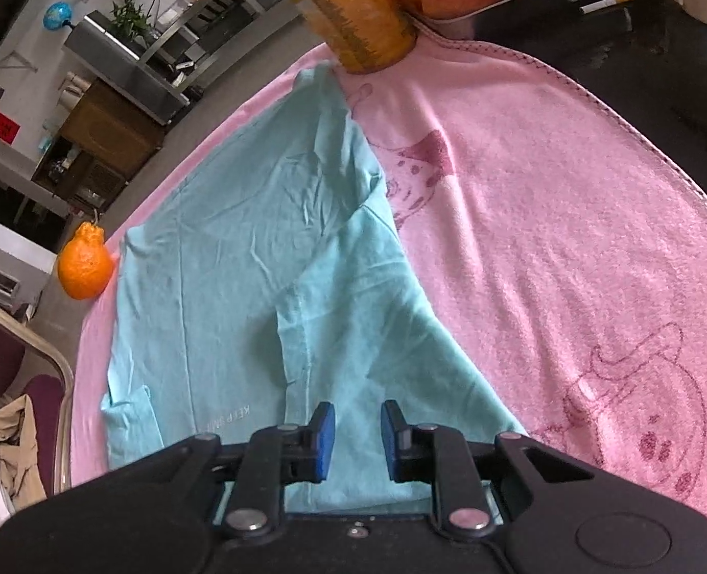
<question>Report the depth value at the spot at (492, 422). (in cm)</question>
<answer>I'd say 15.4 cm.</answer>
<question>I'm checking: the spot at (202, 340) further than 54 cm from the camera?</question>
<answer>No</answer>
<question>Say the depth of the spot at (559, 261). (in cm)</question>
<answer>17.6 cm from the camera.</answer>
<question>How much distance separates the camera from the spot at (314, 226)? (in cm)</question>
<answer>Somewhere near 28.2 cm.</answer>
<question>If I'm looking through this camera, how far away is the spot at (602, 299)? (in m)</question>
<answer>Roughly 0.156 m from the viewpoint.</answer>
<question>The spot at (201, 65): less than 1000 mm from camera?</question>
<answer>No</answer>
